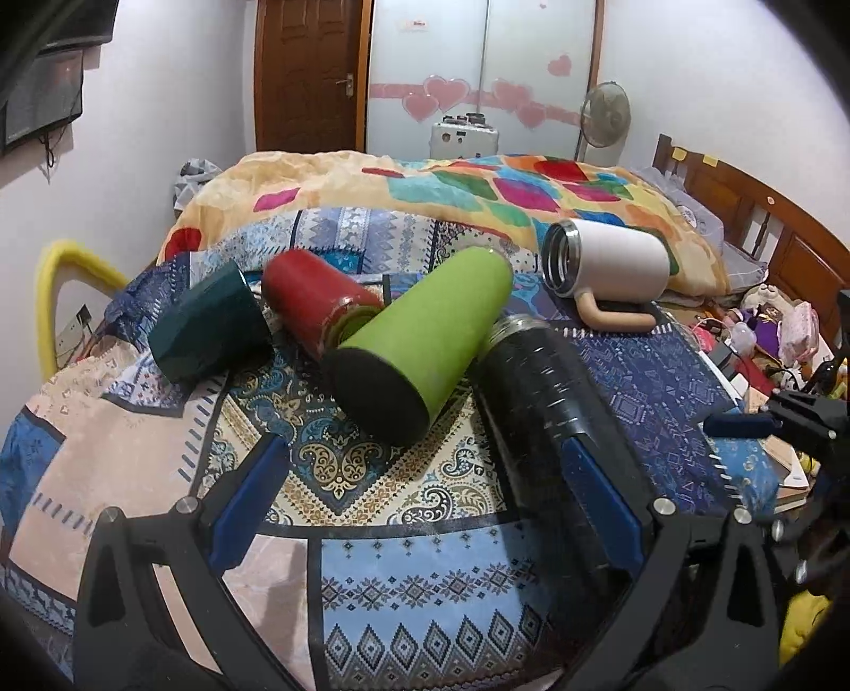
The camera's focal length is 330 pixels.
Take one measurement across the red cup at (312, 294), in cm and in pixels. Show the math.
Actual span ≈ 5.7 cm
Edge pixels: (281, 321), (342, 271)
Span in the image = √((342 - 281)² + (321 - 271)²) = 79 px
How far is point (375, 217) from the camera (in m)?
0.491
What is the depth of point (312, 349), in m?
0.200
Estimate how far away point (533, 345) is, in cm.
17.2
